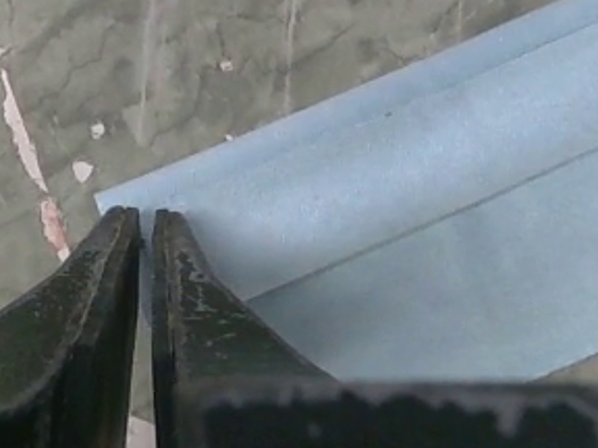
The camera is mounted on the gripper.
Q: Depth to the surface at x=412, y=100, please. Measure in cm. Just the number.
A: 17
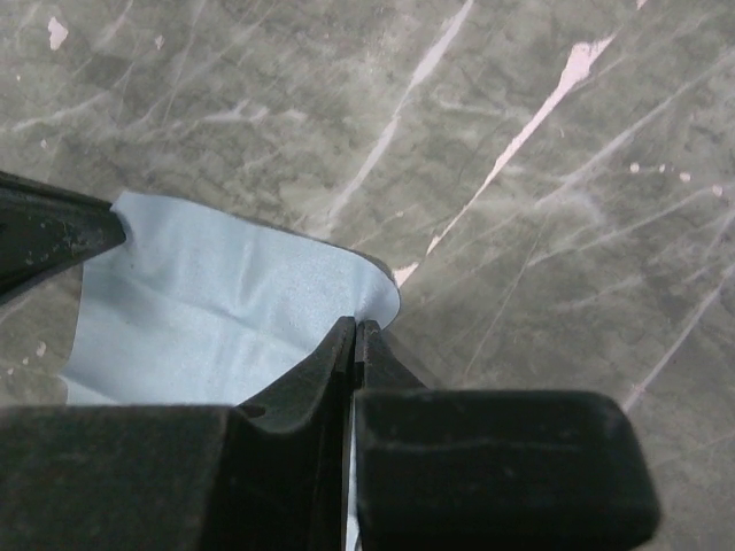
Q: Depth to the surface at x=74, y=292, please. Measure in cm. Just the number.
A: 19
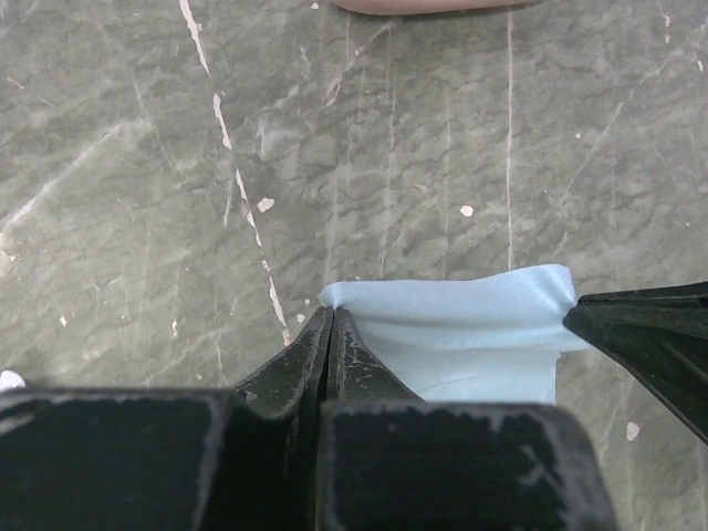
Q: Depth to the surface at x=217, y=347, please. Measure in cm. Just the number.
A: 20
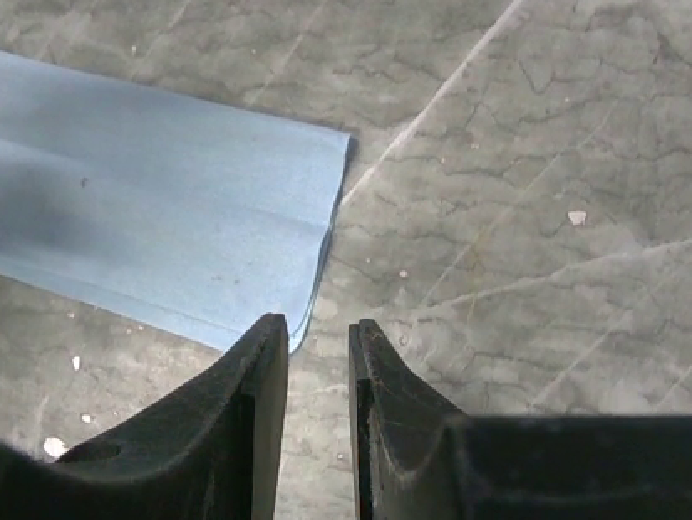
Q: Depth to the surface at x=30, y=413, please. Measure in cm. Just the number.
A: 21
